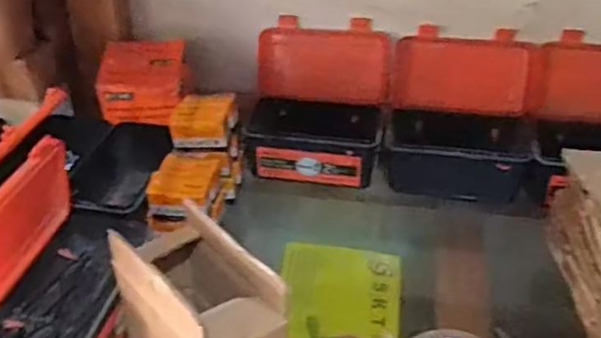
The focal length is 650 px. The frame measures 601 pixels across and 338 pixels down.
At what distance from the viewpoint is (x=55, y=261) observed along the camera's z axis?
1.749 ft

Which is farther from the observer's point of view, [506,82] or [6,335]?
[506,82]

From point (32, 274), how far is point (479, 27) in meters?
0.49

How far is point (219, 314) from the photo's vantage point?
0.42 m

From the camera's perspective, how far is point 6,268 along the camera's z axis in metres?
0.47

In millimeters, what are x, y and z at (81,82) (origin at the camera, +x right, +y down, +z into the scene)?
(-246, -97, 730)

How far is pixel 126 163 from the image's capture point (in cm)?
69.7

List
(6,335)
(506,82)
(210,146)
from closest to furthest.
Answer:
(6,335), (210,146), (506,82)

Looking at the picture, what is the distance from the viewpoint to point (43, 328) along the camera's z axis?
0.48 m

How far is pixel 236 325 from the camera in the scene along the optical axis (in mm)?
416

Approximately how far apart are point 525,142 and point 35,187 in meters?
0.47

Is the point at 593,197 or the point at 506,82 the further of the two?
the point at 506,82

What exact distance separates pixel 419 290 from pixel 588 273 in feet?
0.90

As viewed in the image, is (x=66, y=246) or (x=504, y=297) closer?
(x=66, y=246)

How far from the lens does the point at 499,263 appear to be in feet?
2.36

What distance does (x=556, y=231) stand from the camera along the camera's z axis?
56.3 centimetres

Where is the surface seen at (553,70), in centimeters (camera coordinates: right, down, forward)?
(26.6, -10.3, 67.9)

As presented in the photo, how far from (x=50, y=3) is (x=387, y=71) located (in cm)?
36.6

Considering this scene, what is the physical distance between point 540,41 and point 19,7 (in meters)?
0.54

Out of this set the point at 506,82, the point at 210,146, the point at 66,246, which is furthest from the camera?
the point at 506,82

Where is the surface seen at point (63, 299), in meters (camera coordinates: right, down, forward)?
(-0.182, 0.100, 0.503)

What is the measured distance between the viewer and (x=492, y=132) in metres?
0.68

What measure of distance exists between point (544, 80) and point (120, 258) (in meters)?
0.47
